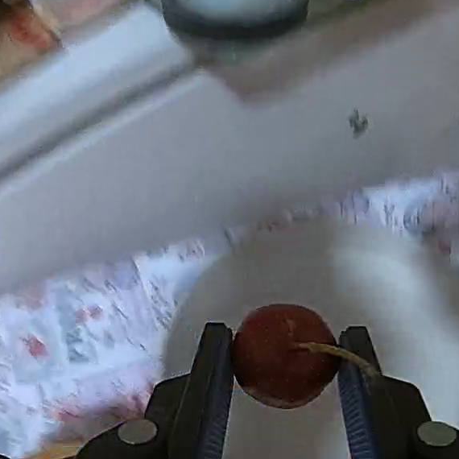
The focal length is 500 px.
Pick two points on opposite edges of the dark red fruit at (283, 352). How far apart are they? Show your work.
Physical size ≈ 2.6 cm
Endpoints: (273, 304), (295, 406)
Size in the image = √((295 - 273)² + (406 - 304)²) = 104 px
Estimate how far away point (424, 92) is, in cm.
64.0
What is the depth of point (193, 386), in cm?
9.3
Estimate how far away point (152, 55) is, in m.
0.285
